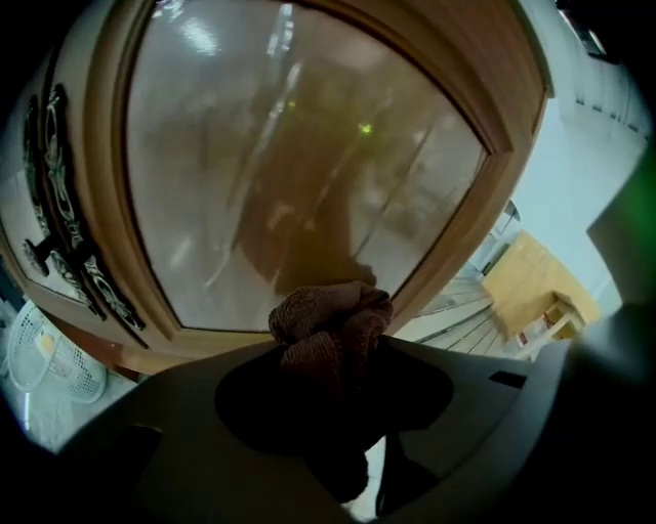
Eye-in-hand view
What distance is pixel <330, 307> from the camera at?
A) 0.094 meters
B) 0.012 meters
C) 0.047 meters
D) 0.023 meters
A) 0.094 meters

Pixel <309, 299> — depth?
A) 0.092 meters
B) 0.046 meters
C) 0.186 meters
A) 0.092 meters

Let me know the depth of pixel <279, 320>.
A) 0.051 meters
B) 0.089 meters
B) 0.089 meters

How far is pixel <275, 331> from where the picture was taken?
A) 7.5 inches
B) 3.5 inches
B) 3.5 inches

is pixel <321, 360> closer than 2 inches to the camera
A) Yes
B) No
B) No

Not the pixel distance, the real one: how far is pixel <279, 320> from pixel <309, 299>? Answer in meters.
0.023 meters

